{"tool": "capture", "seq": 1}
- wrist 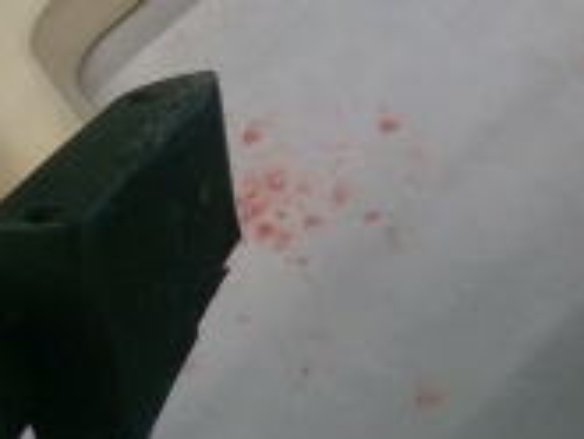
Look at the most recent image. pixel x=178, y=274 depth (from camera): 0.097 m
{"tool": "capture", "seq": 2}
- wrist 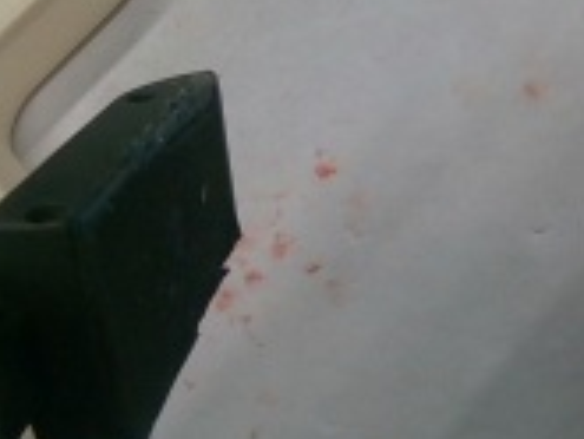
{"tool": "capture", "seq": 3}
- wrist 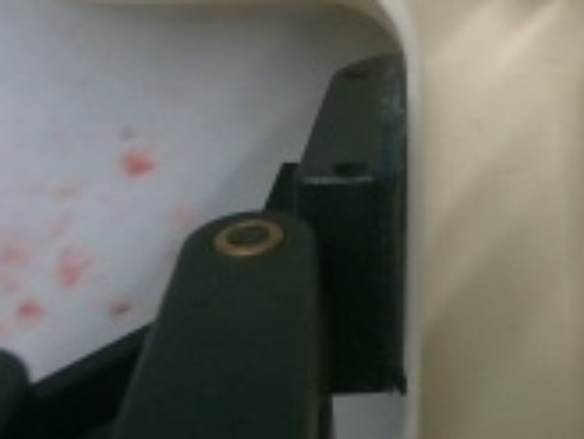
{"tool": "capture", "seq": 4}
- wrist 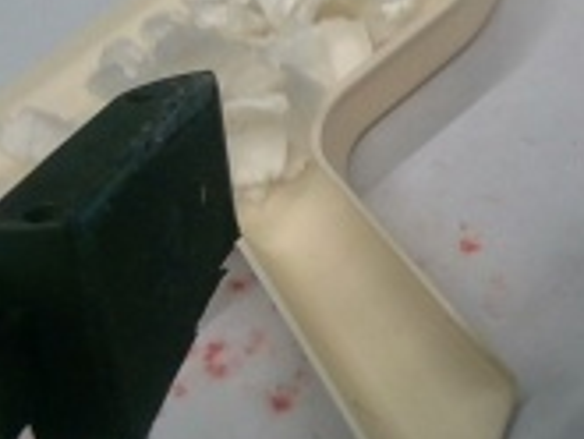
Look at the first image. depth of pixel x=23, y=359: 0.083 m
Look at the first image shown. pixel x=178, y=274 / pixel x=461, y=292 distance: 0.064 m
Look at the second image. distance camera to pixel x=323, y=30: 0.177 m
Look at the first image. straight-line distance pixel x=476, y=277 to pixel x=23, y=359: 0.084 m
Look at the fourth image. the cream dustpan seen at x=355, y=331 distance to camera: 0.166 m
